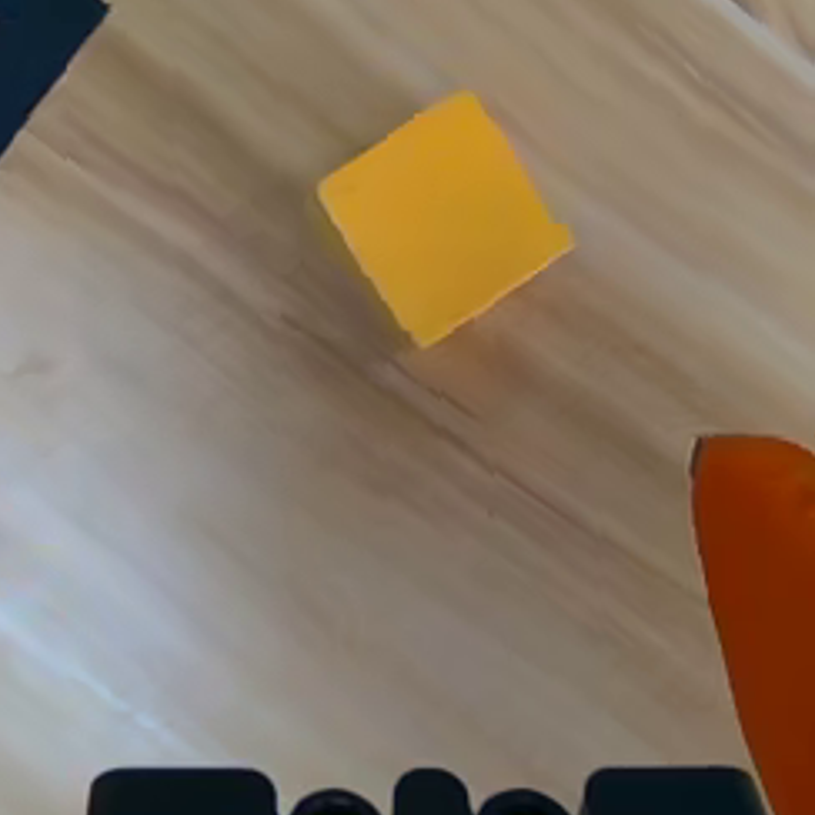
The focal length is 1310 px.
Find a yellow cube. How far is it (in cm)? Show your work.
Position in the image: (439, 215)
Opposite edges: (388, 139), (498, 298)
Span in pixels = √((498 − 388)² + (298 − 139)²) = 193 px
Actual span ≈ 3.9 cm
Distance = focal length × actual span ÷ span in pixels = 1310 × 3.9 ÷ 193 = 26.5 cm
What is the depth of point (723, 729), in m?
0.314
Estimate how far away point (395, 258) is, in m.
0.266
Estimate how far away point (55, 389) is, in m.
0.306
